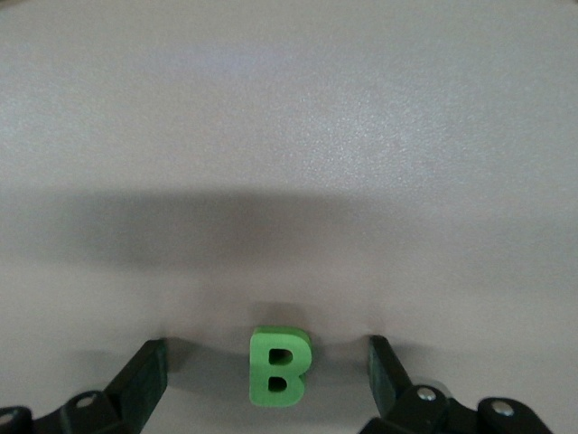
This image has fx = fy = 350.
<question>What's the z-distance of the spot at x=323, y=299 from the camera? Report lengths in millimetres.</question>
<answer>The depth is 143 mm.</answer>
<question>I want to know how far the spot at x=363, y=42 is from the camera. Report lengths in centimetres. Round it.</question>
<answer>About 13 cm.</answer>
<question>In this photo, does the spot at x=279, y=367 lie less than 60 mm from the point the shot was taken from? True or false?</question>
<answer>False.</answer>
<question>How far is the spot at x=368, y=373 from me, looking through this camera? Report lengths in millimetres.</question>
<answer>Maybe 146 mm.</answer>
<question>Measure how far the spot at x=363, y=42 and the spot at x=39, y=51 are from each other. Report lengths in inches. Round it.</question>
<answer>Around 5 in.</answer>
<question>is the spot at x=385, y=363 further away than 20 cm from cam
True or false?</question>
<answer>False.</answer>
